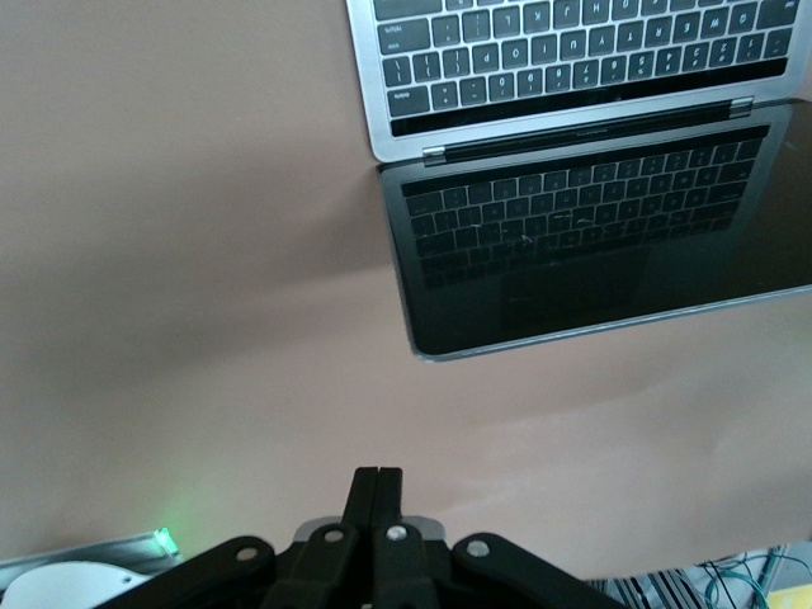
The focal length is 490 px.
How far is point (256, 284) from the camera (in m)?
0.374
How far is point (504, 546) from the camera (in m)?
0.110
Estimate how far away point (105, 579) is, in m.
0.494
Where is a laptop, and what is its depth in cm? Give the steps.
Location: (574, 183)
Opposite edges: (381, 180), (770, 180)
Size in the image = 770 − 381 = 389 px
Actual size ≈ 21.7 cm
Depth = focal length × actual size / size in the image = 490 × 21.7 / 389 = 27.3 cm
